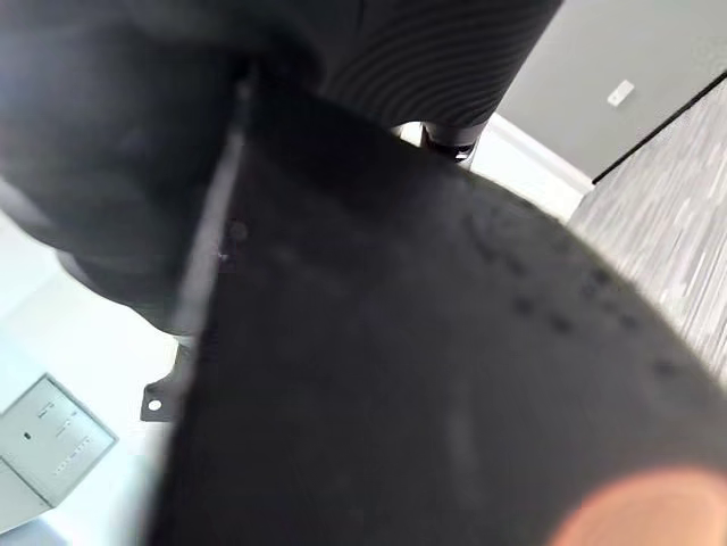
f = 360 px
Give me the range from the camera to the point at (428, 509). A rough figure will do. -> 6 cm
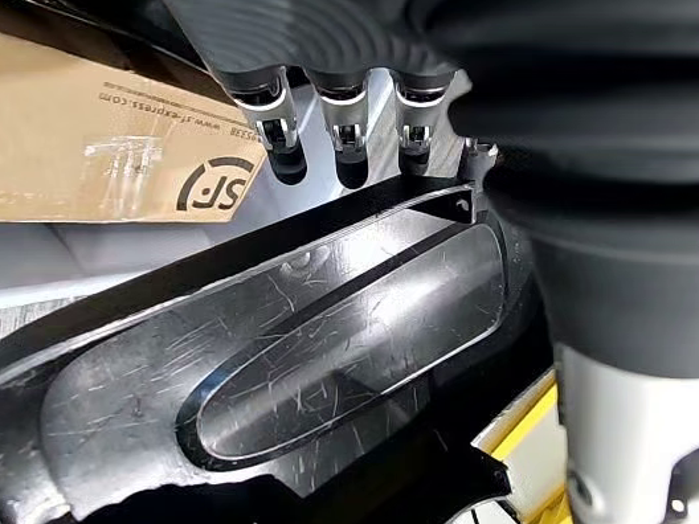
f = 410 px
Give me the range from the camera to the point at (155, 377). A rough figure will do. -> 17 cm
